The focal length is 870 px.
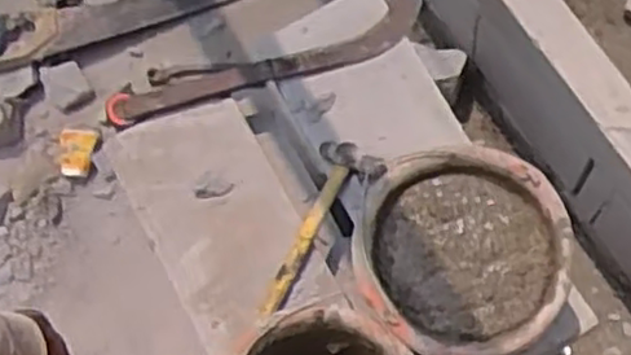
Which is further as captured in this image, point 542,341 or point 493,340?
point 542,341

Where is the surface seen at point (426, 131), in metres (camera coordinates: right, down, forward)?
(0.161, -0.066, 1.254)

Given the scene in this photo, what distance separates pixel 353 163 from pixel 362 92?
0.366 ft

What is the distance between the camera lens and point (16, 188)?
165.9 cm

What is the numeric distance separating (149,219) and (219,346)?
207 millimetres

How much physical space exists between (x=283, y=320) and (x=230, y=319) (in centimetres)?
18.5

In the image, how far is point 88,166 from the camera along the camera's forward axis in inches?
64.49

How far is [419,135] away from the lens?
4.086ft

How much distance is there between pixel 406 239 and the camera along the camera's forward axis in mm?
1037

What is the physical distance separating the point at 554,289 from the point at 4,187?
109.1cm

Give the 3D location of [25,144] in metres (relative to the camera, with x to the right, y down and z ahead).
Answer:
(-0.531, -0.058, 1.669)

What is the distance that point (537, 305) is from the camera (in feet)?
3.23

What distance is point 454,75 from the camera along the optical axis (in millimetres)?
1544

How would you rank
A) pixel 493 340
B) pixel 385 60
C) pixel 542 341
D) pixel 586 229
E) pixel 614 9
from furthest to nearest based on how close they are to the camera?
pixel 614 9 → pixel 586 229 → pixel 385 60 → pixel 542 341 → pixel 493 340

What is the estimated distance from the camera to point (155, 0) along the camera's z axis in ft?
5.72

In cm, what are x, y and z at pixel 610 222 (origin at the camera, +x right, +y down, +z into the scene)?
(49.8, 7.4, 142.1)

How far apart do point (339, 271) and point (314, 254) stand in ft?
0.28

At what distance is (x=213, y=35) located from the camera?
5.740 ft

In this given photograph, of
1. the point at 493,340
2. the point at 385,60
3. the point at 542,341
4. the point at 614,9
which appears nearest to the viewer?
the point at 493,340

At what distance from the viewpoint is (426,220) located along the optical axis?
3.414ft

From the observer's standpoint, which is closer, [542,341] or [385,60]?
[542,341]

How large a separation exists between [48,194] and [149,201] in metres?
0.48
